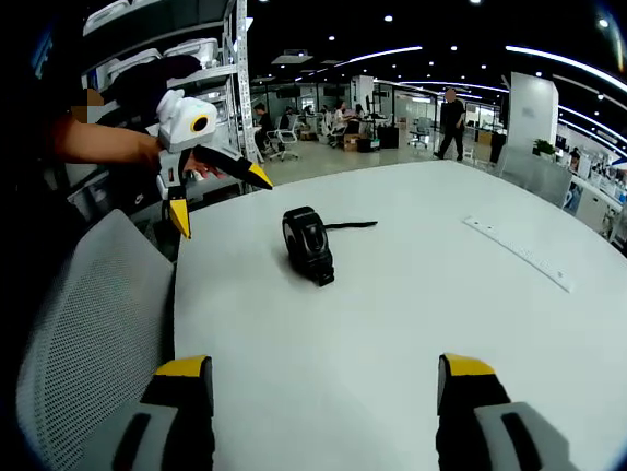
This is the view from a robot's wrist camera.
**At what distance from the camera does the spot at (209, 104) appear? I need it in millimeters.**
253 mm

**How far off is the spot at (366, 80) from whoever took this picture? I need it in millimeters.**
5093 mm

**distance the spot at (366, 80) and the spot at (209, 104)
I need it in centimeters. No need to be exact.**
647 cm

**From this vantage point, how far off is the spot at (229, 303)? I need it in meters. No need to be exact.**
0.29 m

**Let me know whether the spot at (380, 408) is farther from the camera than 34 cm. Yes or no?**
no

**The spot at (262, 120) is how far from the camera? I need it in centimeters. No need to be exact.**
458 cm

